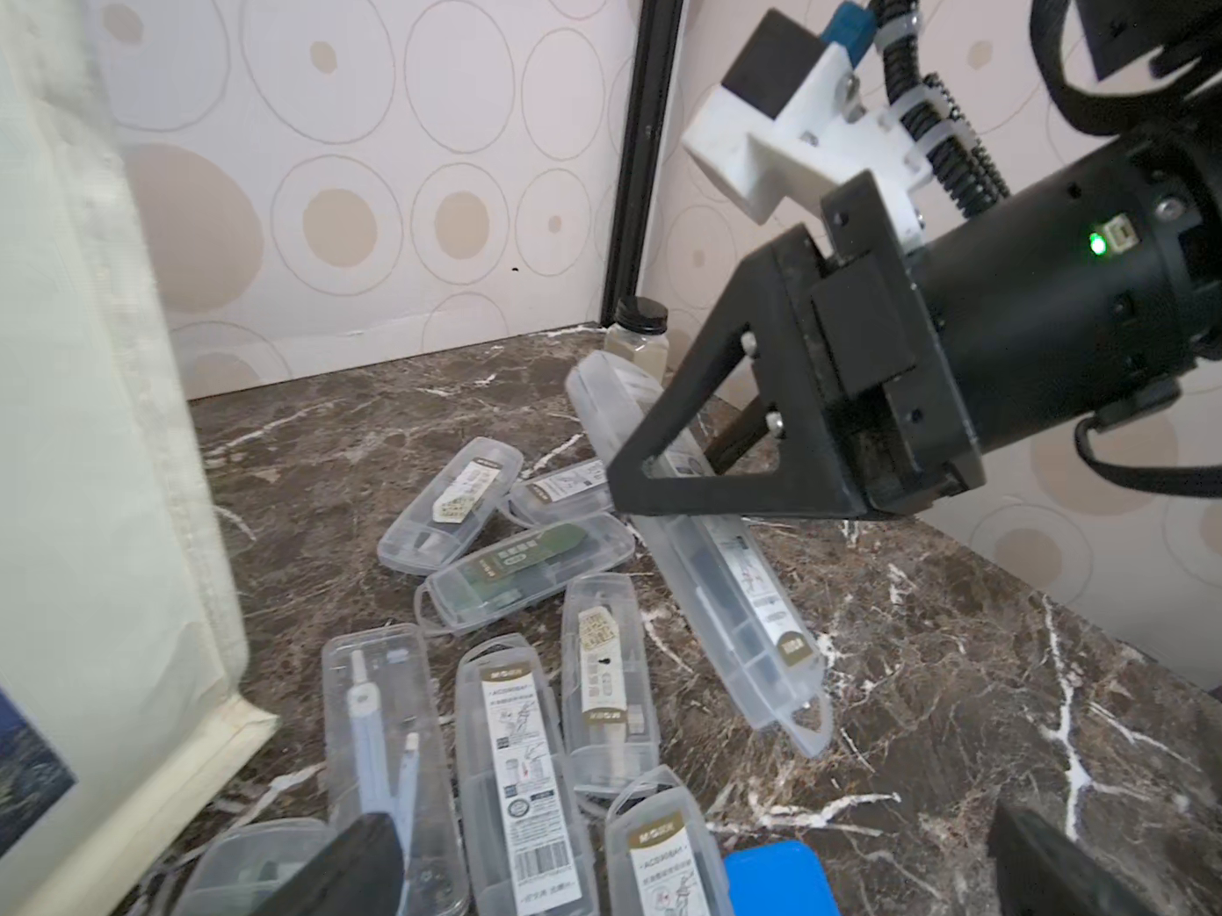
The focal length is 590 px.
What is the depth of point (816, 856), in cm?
26.1
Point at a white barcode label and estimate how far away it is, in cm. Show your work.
Position in the image: (528, 790)
Opposite edges: (509, 666), (550, 908)
Apparent size = √((550 - 509)² + (908 - 666)²) = 245 px
True size ≈ 10.5 cm
Depth = focal length · true size / apparent size = 590 · 10.5 / 245 = 25.3 cm
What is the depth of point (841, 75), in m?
0.17
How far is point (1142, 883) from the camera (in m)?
0.31
